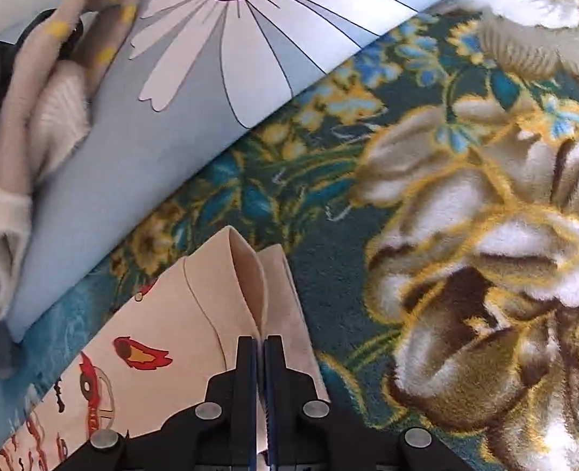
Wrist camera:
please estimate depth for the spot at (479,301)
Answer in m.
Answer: 0.118 m or so.
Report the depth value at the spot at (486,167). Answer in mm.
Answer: The depth is 128 mm.
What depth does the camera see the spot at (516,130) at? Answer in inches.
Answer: Estimated at 4.9 in.
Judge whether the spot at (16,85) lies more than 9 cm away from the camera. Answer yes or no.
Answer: yes
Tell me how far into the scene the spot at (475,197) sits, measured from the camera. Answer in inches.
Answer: 5.0 in.
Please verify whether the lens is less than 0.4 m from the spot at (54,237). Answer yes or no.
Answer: yes
